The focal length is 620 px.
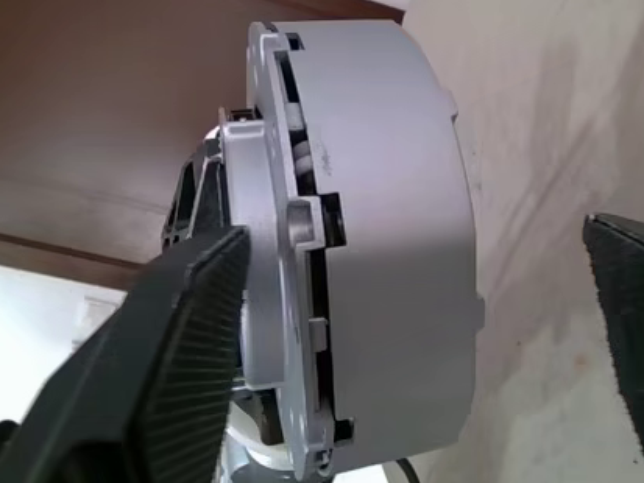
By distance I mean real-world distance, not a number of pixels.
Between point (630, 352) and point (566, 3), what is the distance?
10.05 inches

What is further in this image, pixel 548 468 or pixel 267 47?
pixel 548 468

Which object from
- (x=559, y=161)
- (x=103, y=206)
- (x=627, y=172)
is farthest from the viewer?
(x=103, y=206)

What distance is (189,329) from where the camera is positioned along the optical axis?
0.241 ft

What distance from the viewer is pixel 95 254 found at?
1.093 m

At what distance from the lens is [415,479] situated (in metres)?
0.344

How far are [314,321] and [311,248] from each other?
0.038 feet

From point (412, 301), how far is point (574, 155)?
0.616ft

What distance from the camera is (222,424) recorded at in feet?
0.283

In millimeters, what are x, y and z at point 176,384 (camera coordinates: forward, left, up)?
(70, 16, -16)

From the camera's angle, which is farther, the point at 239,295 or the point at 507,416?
the point at 507,416

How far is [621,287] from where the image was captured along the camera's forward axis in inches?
3.49

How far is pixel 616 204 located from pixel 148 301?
0.191 m

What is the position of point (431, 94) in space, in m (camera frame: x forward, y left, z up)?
(0.105, -0.019, 0.026)

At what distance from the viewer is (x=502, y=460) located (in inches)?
10.36

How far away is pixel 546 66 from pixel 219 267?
0.265m

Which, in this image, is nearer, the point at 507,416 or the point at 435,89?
the point at 435,89

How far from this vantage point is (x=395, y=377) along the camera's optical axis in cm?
10.2

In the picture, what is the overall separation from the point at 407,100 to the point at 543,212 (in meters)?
0.189

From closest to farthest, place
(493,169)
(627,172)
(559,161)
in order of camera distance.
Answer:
(627,172)
(559,161)
(493,169)

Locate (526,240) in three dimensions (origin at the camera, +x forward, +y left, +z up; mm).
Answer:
(283, -96, 0)

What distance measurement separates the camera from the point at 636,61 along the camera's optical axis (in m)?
0.220

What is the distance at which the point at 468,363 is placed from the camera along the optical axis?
0.105 m
